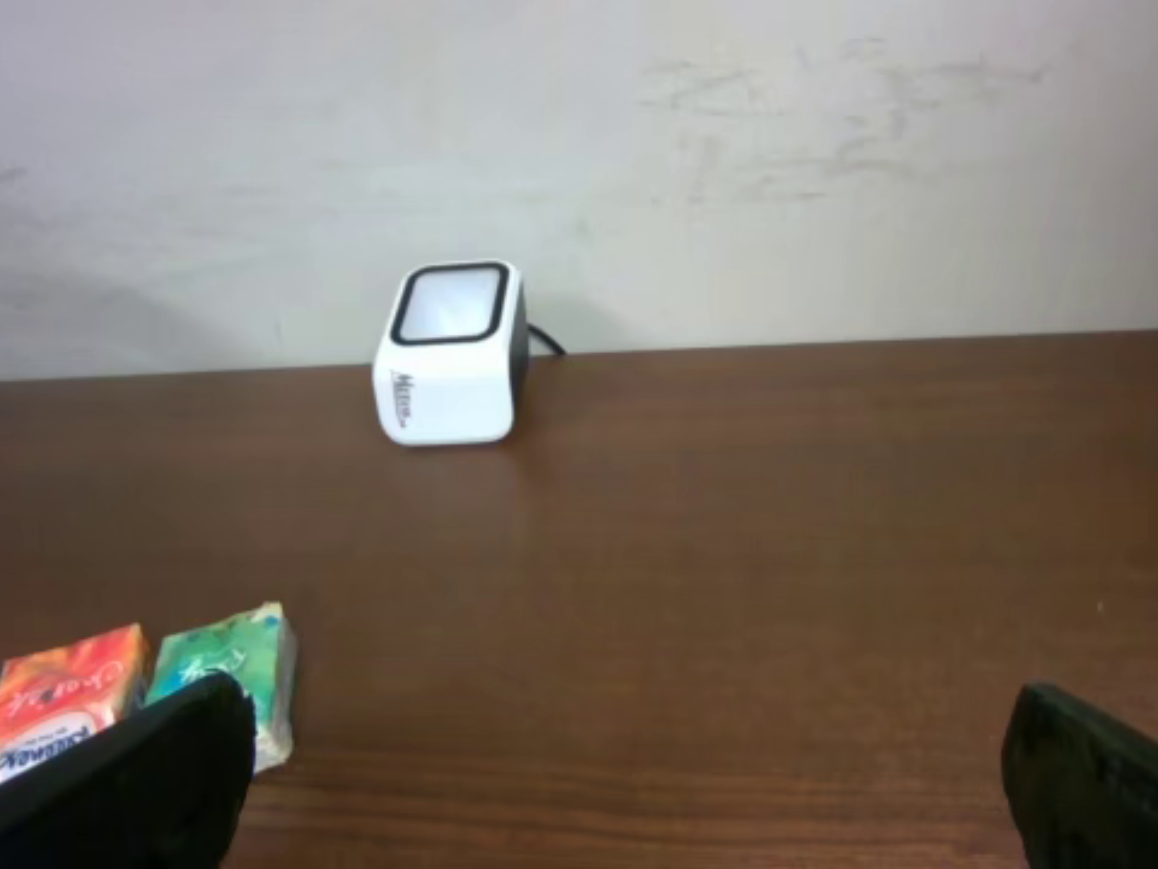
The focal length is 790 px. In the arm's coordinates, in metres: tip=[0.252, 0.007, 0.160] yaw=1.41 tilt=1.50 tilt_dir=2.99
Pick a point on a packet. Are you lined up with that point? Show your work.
Packet: at (66, 691)
Spot straight below the gripper: below the image
Offset right in the image ≈ -0.240 m
Offset up in the image ≈ 0.155 m
Image right, in the arm's axes = (cos(yaw), sin(yaw)) = (cos(1.41), sin(1.41)) = (0.160, 0.987)
Image up, in the arm's axes = (-sin(yaw), cos(yaw)) = (-0.987, 0.160)
Move = offset right * image right + offset up * image up = -0.240 * (0.160, 0.987) + 0.155 * (-0.987, 0.160) = (-0.191, -0.212) m
New position = tip + move = (0.252, 0.007) + (-0.191, -0.212) = (0.061, -0.205) m
Distance to move = sqrt((-0.191)^2 + (-0.212)^2) = 0.285 m
Lined up (within 0.02 m)? 0.285 >= 0.02, so no
